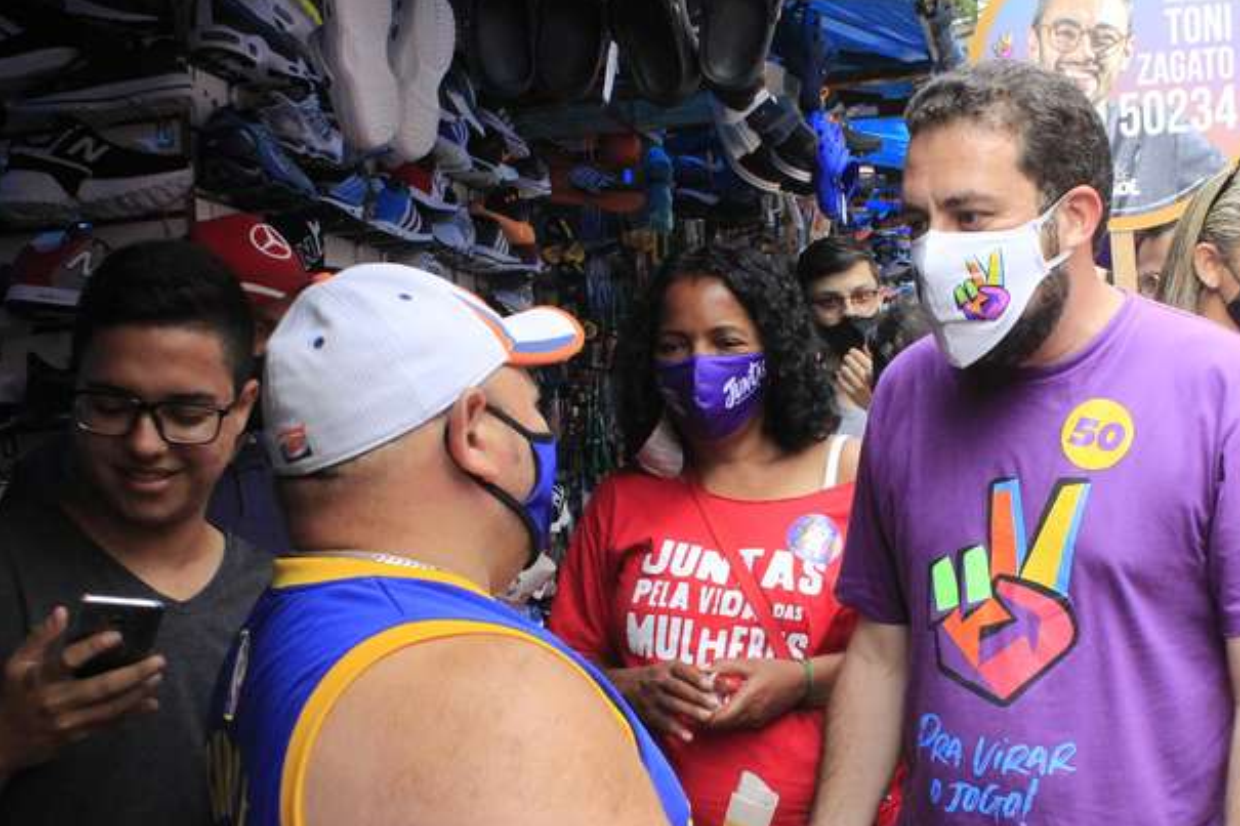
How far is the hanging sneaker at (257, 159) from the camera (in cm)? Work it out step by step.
Edges: (196, 180), (315, 181)
True size across the view ~ 29.9 cm
Apparent size = sqrt((315 - 196)**2 + (181 - 180)**2) = 119 px
Focal length ~ 1380 px
Distance from the camera = focal length * true size / apparent size = 1380 * 29.9 / 119 = 346.7 cm
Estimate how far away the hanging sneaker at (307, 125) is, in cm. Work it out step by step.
Edges: (277, 92), (337, 167)
True size across the view ~ 25.4 cm
Apparent size = sqrt((337 - 277)**2 + (167 - 92)**2) = 96 px
Distance from the camera = focal length * true size / apparent size = 1380 * 25.4 / 96 = 365.1 cm
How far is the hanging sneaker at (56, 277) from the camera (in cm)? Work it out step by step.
Edges: (83, 224), (32, 314)
True size across the view ~ 24.7 cm
Apparent size = sqrt((83 - 32)**2 + (314 - 224)**2) = 103 px
Distance from the camera = focal length * true size / apparent size = 1380 * 24.7 / 103 = 330.9 cm
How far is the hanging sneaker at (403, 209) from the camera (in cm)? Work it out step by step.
Edges: (366, 220), (426, 220)
True size across the view ~ 18.0 cm
Apparent size = 426 - 366 = 60 px
Distance from the camera = focal length * true size / apparent size = 1380 * 18.0 / 60 = 414.0 cm
